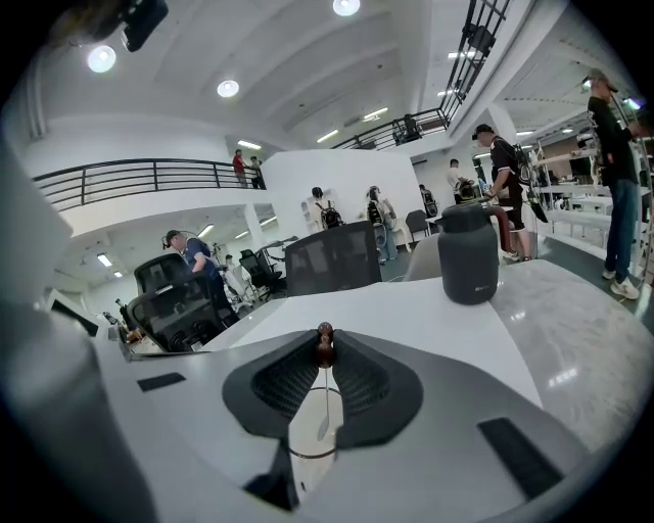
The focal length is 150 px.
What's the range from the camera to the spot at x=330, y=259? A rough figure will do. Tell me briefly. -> Roughly 65 centimetres.
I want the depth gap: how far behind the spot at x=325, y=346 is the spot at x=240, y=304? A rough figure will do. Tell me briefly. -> Estimated 279 centimetres.
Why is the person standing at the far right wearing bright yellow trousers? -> They aren't yellow; the trousers are blue.
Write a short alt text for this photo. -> Fisheye view of people in a bright two-level workspace
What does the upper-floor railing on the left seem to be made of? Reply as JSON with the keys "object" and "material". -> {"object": "railing", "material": "metal"}
